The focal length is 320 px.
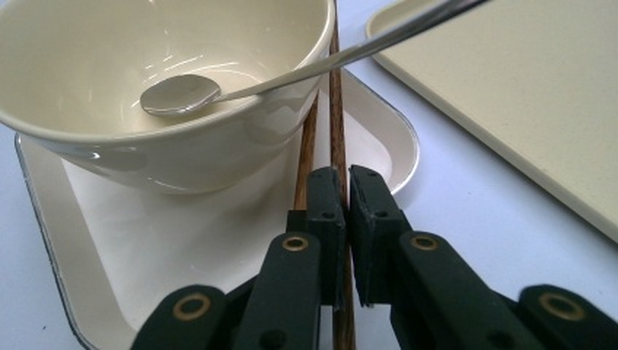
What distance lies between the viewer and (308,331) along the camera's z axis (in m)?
0.048

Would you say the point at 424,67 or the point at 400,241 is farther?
the point at 424,67

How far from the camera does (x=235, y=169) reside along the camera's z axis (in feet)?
0.369

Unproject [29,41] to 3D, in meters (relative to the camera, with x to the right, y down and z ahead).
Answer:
(-0.106, -0.051, 0.119)

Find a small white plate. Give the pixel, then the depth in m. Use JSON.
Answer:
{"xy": [146, 241], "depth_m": 0.134}

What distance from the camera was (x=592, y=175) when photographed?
0.477 ft

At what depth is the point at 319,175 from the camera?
0.098m

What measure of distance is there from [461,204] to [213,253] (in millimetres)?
111

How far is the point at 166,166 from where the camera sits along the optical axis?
0.092 metres

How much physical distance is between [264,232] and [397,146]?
0.243 ft

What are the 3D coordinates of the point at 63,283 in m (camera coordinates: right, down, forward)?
(-0.086, 0.038, 0.110)

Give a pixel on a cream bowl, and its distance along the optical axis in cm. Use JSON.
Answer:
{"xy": [181, 153], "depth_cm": 8.7}

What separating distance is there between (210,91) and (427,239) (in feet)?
0.416

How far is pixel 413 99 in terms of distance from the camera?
178 mm

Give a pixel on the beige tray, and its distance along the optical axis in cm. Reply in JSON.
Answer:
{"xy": [510, 94], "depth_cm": 17.4}

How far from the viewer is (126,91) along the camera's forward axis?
0.509 ft

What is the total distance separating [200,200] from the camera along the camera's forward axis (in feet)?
0.474

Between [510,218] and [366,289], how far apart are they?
0.095 m

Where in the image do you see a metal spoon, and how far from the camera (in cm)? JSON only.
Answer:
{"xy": [180, 94], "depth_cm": 15.6}

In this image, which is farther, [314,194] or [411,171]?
[411,171]

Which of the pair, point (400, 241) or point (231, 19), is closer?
point (400, 241)
